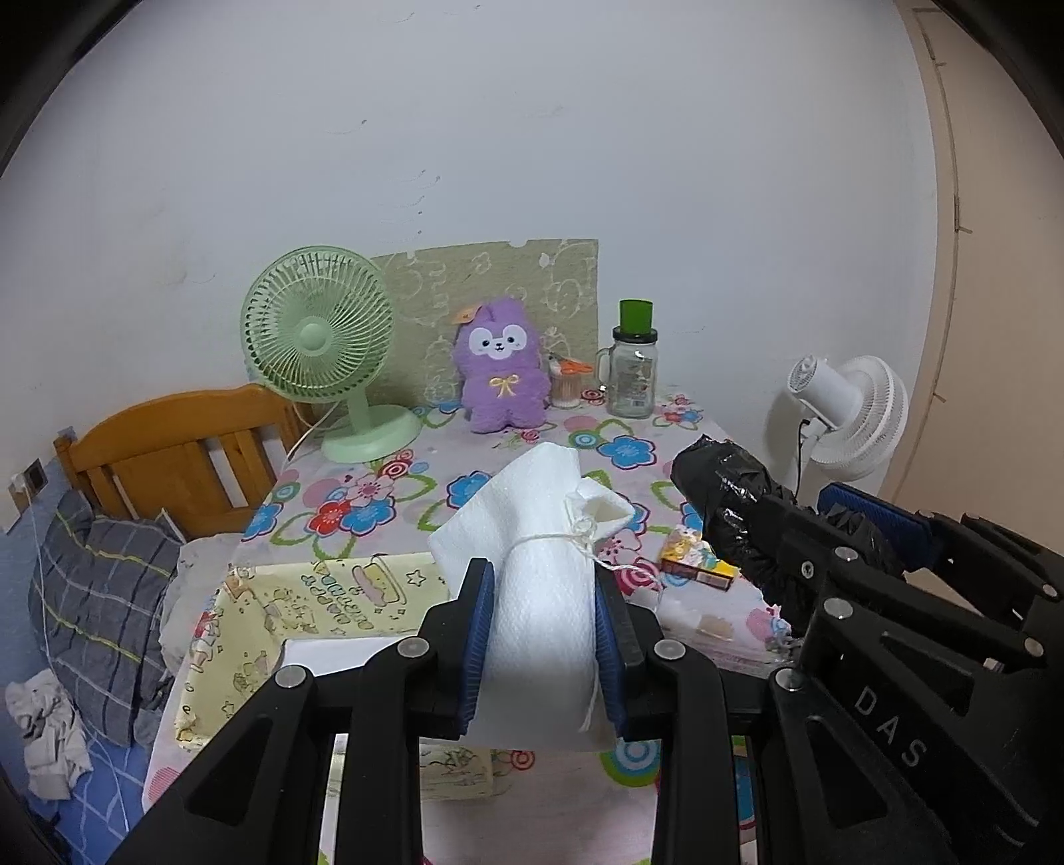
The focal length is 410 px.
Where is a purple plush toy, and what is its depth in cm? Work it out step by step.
Location: (497, 349)
Endpoints: (461, 373), (539, 358)
Apparent span = sqrt((539 - 461)^2 + (373 - 358)^2) = 79 px
Actual span ≈ 12.6 cm
Distance from the camera = focal length * actual span / apparent span = 410 * 12.6 / 79 = 65.4 cm
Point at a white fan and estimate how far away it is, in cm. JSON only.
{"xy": [858, 404], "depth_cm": 64.7}
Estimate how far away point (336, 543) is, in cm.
43.5
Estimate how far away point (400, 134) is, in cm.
48.5
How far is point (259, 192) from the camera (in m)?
0.478
